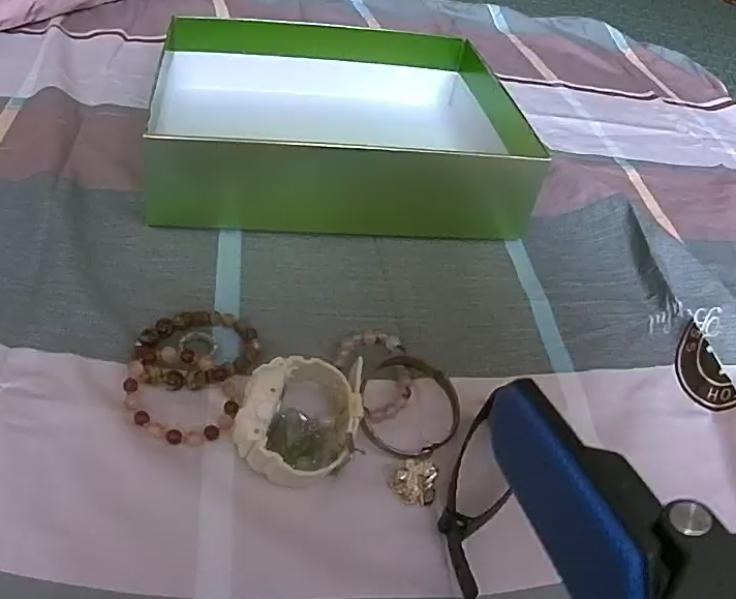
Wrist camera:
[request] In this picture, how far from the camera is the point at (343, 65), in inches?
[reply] approximately 21.5 inches
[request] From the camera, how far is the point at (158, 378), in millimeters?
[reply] approximately 319 millimeters
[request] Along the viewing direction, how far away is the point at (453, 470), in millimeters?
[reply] approximately 323 millimeters
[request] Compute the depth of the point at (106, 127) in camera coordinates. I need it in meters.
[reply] approximately 0.474 meters
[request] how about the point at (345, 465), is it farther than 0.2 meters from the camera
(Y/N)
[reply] Y
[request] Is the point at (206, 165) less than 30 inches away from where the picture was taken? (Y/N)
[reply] Y
